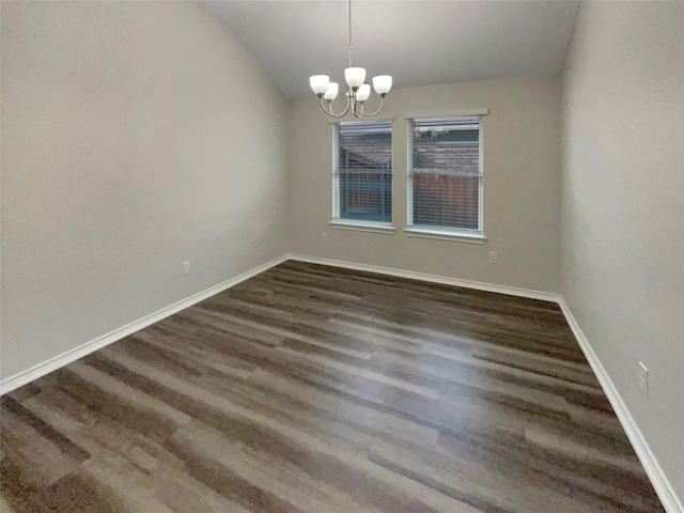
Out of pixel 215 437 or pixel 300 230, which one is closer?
pixel 215 437

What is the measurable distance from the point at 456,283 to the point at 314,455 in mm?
3004

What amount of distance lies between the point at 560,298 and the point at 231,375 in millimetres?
3252

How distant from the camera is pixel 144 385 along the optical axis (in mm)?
2252

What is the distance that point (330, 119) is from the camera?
4652mm

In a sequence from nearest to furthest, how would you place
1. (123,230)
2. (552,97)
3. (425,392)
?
1. (425,392)
2. (123,230)
3. (552,97)

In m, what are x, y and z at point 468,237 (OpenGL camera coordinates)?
(1.48, 0.22, -4.06)

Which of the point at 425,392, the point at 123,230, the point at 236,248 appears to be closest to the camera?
the point at 425,392

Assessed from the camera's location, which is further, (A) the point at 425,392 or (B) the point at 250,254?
(B) the point at 250,254

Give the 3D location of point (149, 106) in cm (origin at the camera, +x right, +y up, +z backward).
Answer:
(-163, 127, -293)

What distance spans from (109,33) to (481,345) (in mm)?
3687

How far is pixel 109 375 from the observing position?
235 cm

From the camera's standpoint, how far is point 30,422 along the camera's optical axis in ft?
6.26

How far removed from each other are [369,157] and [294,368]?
311 centimetres

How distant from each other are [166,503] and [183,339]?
61.6 inches

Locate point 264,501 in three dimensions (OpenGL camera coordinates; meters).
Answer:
(-0.32, -1.03, -1.46)

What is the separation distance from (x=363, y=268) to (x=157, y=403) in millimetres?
3120

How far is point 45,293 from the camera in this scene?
93.0 inches

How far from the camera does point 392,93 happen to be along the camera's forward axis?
4.21 metres

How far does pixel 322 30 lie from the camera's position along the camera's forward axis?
3.42 metres

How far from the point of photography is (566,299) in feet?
10.8

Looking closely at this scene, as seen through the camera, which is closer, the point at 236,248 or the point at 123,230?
the point at 123,230

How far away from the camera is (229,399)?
212cm
